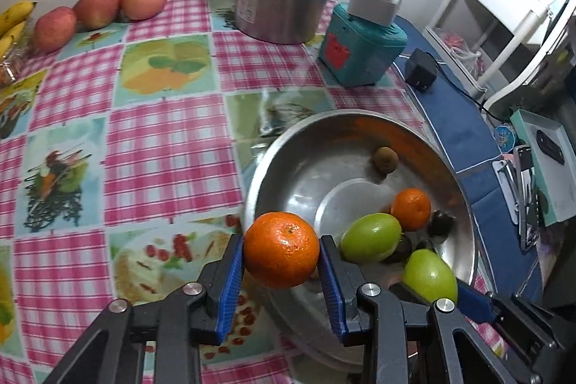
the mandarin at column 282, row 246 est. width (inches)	1.3
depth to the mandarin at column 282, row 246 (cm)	9.8
